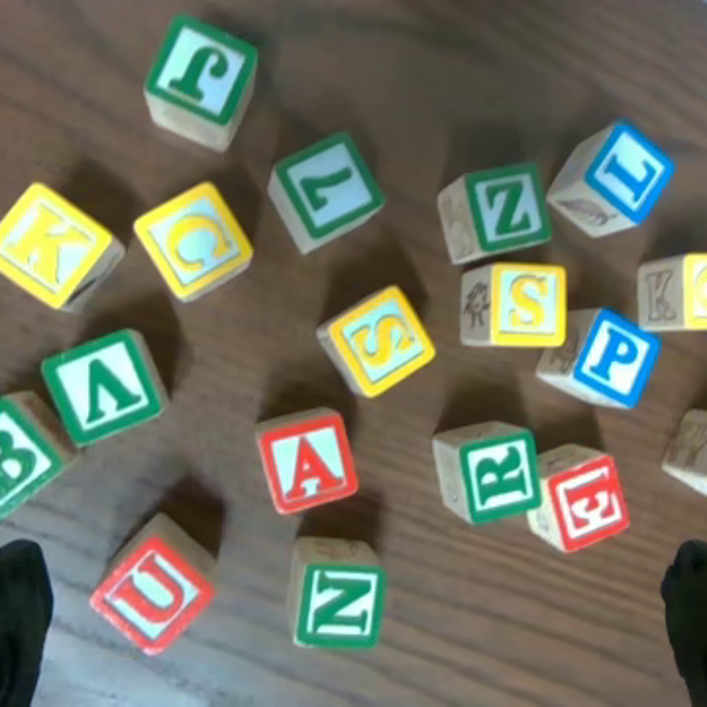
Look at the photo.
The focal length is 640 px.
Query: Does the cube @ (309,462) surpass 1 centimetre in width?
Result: yes
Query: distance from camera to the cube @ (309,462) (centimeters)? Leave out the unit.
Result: 22.0
